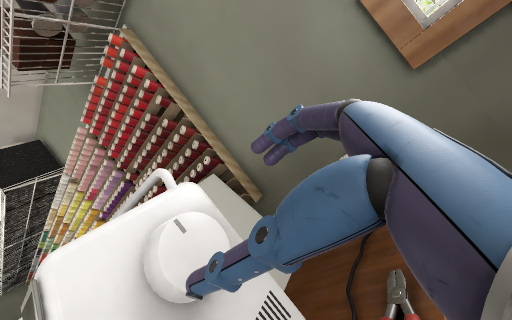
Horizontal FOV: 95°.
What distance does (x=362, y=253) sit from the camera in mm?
425

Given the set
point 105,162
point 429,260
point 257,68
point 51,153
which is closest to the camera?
point 429,260

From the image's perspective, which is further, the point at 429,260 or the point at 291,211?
the point at 291,211

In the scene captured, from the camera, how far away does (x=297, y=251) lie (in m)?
0.10

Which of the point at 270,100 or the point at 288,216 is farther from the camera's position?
the point at 270,100

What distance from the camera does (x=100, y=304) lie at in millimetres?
175

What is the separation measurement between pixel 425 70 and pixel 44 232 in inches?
92.35

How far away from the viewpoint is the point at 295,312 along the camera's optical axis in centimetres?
28.7

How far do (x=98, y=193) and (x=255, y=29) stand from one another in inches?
40.51

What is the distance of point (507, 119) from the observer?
406mm

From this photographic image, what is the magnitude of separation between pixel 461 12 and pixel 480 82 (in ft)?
0.40

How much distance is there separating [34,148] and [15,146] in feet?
0.23

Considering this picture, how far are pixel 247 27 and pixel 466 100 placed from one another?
1.524 feet

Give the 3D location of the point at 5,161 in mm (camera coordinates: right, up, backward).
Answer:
(-1195, -7, -1123)

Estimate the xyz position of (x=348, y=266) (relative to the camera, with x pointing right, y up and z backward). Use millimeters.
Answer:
(167, -193, -426)

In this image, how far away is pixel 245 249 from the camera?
0.12 meters

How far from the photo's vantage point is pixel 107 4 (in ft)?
2.36

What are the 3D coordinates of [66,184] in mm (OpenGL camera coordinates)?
(-1001, -129, -1243)

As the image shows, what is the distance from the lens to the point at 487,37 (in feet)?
1.25

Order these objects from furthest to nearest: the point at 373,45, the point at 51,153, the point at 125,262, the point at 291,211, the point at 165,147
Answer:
the point at 51,153, the point at 165,147, the point at 373,45, the point at 125,262, the point at 291,211

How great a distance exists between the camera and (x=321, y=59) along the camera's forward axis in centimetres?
50.4

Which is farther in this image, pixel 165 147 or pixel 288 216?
pixel 165 147

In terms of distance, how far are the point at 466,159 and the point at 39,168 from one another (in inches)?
63.75
